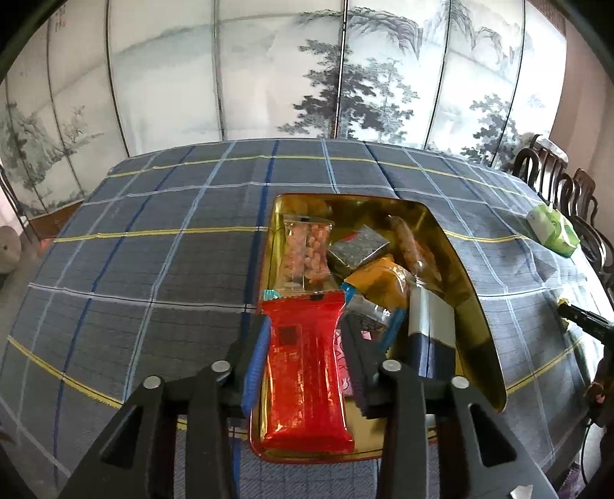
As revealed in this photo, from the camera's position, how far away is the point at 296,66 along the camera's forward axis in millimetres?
687

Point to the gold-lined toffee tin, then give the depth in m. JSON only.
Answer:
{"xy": [472, 307], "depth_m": 0.165}

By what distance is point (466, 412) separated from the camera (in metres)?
0.05

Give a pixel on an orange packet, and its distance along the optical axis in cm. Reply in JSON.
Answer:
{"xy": [384, 282], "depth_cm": 19.4}

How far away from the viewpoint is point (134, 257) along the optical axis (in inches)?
9.55

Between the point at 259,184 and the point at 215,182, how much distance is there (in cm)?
8.0

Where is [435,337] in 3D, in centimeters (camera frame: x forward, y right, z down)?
(16.1, 10.2, 6.1)

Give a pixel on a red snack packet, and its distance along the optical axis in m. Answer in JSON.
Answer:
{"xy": [305, 369], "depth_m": 0.116}

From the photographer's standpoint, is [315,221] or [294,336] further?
[315,221]

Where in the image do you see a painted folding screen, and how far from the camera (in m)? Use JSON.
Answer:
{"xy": [269, 77], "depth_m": 0.718}

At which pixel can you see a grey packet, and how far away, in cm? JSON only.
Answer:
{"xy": [359, 250], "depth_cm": 22.3}

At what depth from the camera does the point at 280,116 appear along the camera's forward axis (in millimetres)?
853

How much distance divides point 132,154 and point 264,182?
3.220 feet

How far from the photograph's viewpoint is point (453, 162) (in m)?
0.51

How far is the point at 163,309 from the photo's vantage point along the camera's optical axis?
199 mm

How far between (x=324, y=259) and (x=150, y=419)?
7.53 inches

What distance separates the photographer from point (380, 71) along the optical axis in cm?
70.1

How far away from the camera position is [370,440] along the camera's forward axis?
132mm

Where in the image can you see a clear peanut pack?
(307,250)

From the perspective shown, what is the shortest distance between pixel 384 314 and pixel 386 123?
1.01 metres

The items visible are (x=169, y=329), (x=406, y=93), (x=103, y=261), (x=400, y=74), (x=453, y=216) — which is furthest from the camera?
(x=406, y=93)

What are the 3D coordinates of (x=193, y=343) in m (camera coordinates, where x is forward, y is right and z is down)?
(0.179, -0.098, 0.072)
